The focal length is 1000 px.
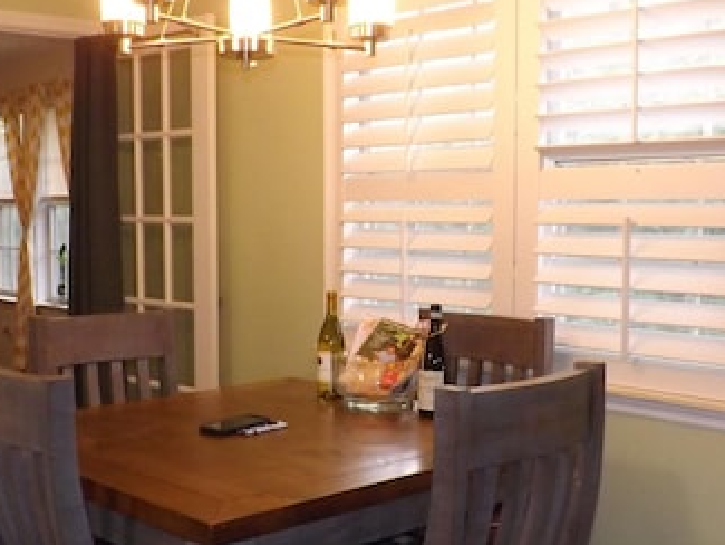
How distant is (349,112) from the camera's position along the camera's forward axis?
3.38 m

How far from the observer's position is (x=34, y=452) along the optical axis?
175 centimetres

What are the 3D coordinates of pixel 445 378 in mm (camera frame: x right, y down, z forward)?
(219, 282, 2653)

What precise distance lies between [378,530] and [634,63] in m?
1.38

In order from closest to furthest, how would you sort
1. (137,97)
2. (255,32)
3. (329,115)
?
(255,32) → (329,115) → (137,97)

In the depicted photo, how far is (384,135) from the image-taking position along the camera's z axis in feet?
10.7

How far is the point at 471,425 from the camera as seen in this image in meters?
1.61

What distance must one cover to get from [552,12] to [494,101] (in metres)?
0.30

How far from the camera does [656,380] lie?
2.61 meters

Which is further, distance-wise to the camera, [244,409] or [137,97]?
[137,97]

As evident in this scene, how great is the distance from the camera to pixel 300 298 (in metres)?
3.63

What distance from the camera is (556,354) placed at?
9.26 ft

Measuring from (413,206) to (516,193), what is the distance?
42cm

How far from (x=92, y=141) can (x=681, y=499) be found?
109 inches

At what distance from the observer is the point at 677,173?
8.28ft

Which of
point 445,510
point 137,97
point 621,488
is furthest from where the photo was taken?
point 137,97

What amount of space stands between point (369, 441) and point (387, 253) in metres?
1.16

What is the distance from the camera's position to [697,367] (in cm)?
252

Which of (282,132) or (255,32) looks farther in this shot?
(282,132)

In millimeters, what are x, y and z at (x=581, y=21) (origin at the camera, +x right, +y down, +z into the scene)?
(581, -666, 2678)

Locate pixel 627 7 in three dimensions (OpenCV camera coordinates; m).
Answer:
(0.68, -0.68, 2.59)

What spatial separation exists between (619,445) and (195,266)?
6.03ft

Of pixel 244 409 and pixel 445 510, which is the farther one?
pixel 244 409
